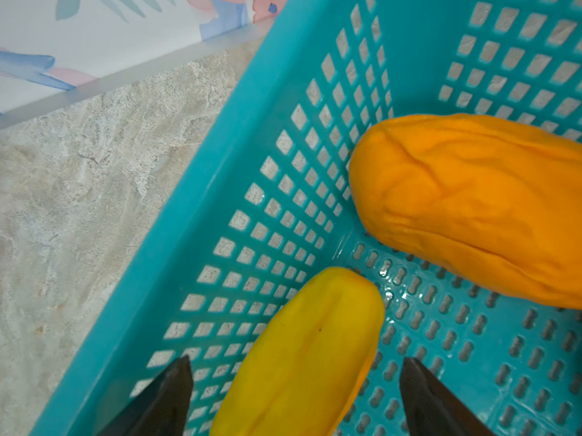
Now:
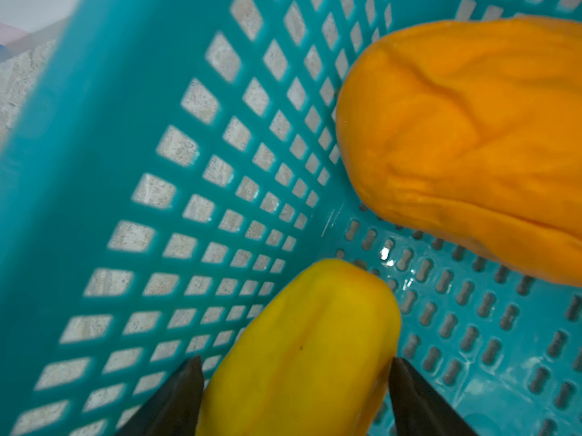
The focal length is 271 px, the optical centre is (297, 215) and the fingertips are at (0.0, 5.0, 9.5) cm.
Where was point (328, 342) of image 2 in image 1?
[339, 328]
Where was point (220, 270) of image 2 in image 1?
[264, 274]
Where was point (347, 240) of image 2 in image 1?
[354, 259]
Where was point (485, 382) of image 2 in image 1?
[461, 375]
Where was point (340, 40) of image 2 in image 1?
[353, 119]
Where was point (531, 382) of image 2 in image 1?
[497, 376]
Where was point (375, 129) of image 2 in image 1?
[376, 183]
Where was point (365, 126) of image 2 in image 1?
[369, 180]
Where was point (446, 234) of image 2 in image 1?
[427, 256]
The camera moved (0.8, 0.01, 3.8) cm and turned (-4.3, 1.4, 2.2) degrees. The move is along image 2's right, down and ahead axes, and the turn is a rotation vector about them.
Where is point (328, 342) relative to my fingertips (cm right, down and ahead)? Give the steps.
Match in image 1: (339, 328)
Lens distortion: small
With the camera's turn undone = (339, 328) rotated by (4.3, -1.4, -2.2) degrees = (335, 303)
Parallax in y = 303 - 342 = -39 px
Pixels from centre = 303 - 215 = 88 px
Depth = (focal length · move down - pixels from centre · move ahead) / parallax = (271 · 0.01 - 88 · 3.8) / (-39) = (2.71 - 334.4) / (-39) = -331.69 / (-39) = 8.5 cm
Right of the camera ≈ 1.0 cm
Down from the camera ≈ 3.7 cm
Offset = (right, down, depth) - fingertips = (1.0, 3.7, 8.5) - (0.0, 5.0, 9.5) = (1.0, -1.3, -1.0) cm
Is that point where the fingertips would close? maybe
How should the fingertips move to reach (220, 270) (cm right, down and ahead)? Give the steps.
Match in image 1: (264, 274)
Lens distortion: small
With the camera's turn undone = (264, 274) rotated by (4.3, -1.4, -2.2) degrees = (260, 254)
Parallax in x = 260 - 220 = 40 px
Pixels from centre = 260 - 297 = -37 px
Depth = (focal length · move right - pixels from centre · move ahead) / parallax = (271 · 0.8 - (-37) · 3.8) / 40 = (216.8 - (-140.6)) / 40 = 357.4 / 40 = 8.9 cm
Right of the camera = (x - centre x) · depth / focal length = (220 - 297) · 8.9 / 271 = -2.5 cm
Down from the camera = (y - centre y) · depth / focal length = (270 - 215) · 8.9 / 271 = 1.8 cm
Offset = (right, down, depth) - fingertips = (-2.5, 1.8, 8.9) - (0.0, 5.0, 9.5) = (-2.5, -3.2, -0.6) cm
Is that point where the fingertips would close? no
